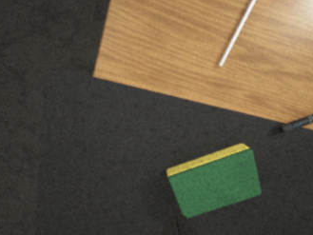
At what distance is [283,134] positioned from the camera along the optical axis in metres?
0.257

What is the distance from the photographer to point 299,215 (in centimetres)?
29.2

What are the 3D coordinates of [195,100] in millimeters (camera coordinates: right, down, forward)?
(47, -20, 237)

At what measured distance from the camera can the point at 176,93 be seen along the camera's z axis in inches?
9.19

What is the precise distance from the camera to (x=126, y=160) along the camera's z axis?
24.7cm

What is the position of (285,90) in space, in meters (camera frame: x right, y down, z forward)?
(0.160, -0.031, 0.244)

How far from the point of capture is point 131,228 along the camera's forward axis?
27.3cm

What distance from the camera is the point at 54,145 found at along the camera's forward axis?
0.234m

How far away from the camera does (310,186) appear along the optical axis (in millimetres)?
280

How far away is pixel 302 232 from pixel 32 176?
109.2 cm

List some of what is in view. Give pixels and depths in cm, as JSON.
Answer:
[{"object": "sponge", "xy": [215, 180], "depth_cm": 23.7}, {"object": "hex key", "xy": [245, 14], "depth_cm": 21.7}]

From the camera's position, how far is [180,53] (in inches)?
8.80
